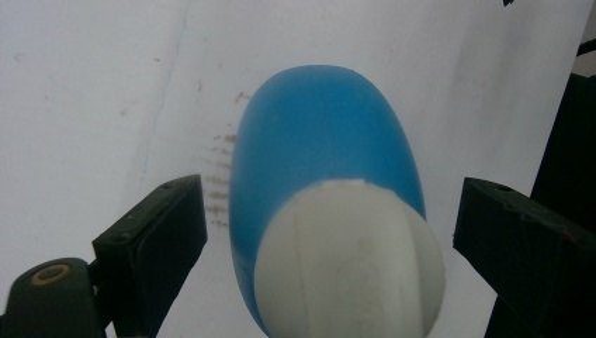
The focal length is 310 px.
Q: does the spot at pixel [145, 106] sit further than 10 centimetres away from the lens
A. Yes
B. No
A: A.
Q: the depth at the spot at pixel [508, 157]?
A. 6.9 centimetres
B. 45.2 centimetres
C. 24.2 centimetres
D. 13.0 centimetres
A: C.
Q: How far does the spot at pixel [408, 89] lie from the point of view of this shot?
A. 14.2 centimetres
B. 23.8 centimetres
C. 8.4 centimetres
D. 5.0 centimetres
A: B.
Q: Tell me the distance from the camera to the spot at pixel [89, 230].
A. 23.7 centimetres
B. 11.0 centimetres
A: A.
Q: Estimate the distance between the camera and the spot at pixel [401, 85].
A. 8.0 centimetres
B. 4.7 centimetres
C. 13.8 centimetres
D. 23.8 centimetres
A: D.
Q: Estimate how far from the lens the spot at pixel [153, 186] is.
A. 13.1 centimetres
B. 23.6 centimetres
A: B.
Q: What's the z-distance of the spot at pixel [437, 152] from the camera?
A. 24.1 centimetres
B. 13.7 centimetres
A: A.
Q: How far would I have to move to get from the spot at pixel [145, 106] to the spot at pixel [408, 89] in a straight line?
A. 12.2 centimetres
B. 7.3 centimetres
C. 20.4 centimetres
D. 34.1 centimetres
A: C.
